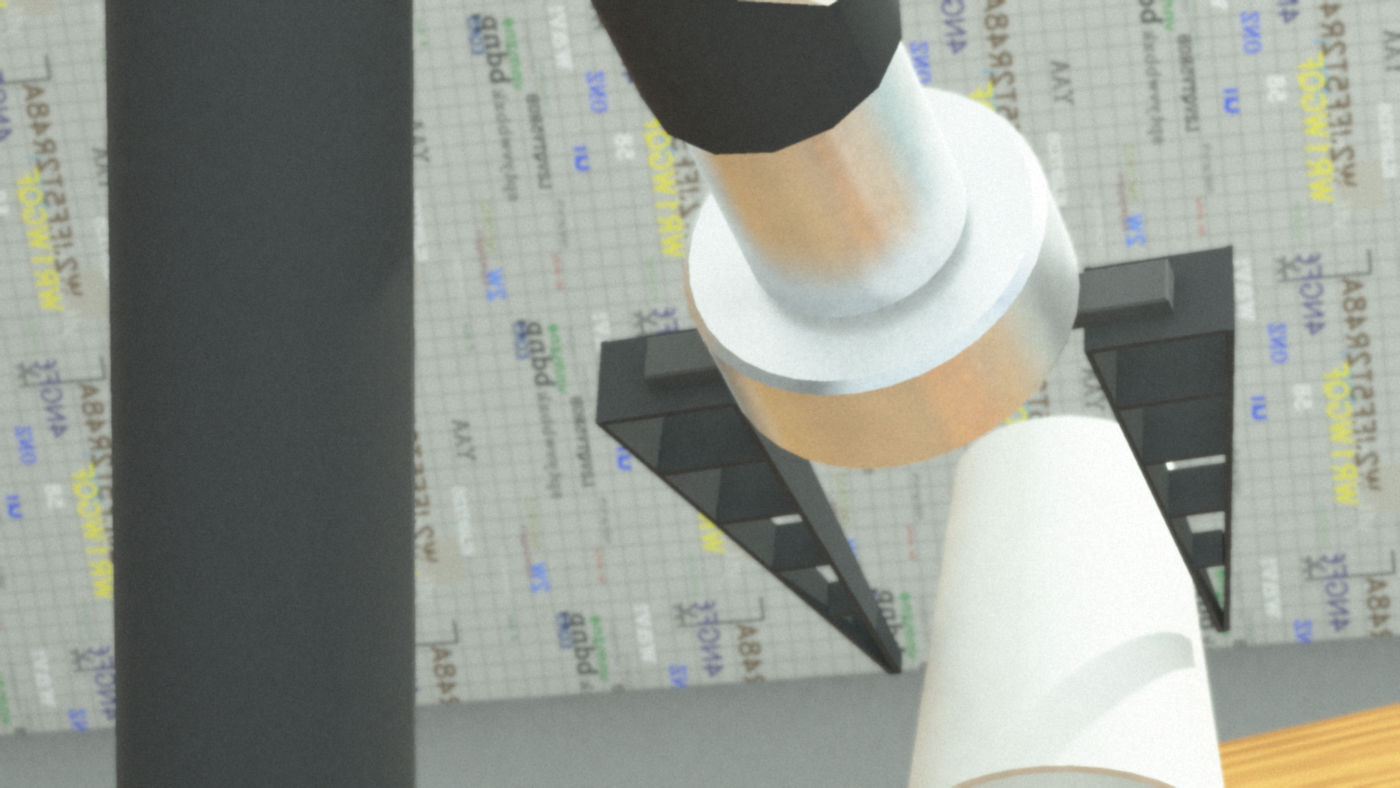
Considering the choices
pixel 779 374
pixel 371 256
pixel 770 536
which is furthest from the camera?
pixel 770 536

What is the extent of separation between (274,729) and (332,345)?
0.066 metres

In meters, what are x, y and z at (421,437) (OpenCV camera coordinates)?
(-0.233, 0.036, 3.765)

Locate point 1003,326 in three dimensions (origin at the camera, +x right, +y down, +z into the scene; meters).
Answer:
(0.059, -0.013, 0.882)

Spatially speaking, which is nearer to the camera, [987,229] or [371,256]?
[371,256]

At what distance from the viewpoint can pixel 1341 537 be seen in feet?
12.172

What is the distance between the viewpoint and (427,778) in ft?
12.180

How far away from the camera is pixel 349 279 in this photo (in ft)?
2.494

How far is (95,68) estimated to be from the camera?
3.678m

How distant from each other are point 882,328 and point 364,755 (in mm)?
163

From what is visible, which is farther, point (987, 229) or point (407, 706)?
point (987, 229)

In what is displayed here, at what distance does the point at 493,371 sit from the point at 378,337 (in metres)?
2.973

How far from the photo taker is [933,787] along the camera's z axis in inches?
38.86

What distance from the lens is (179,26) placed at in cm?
74.9

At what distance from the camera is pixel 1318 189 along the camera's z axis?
360.5 cm

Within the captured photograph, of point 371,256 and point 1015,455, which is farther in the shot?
point 1015,455

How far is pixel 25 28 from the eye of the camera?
367.2 cm

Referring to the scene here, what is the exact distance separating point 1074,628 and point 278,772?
27.6cm

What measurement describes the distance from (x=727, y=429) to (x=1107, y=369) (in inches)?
3.38

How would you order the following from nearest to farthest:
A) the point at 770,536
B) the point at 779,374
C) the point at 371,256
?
the point at 371,256, the point at 779,374, the point at 770,536

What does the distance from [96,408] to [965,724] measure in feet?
9.363

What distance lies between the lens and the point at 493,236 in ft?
12.119

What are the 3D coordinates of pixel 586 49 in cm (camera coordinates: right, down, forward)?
(-9.1, -27.7, 362.8)
